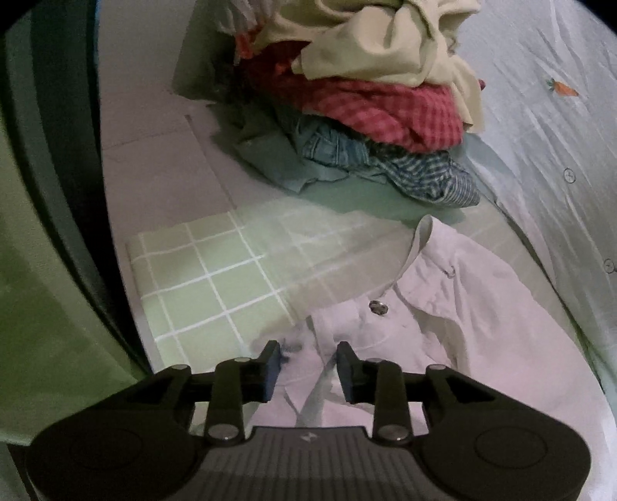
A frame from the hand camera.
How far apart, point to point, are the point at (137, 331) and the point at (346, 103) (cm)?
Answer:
roughly 28.1 cm
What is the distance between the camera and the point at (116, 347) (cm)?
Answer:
roughly 24.9 cm
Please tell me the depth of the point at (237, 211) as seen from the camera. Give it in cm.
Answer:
roughly 29.2 cm
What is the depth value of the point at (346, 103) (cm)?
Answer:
roughly 24.6 cm
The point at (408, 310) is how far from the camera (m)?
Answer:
roughly 0.286 m
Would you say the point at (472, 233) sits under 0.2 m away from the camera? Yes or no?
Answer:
no
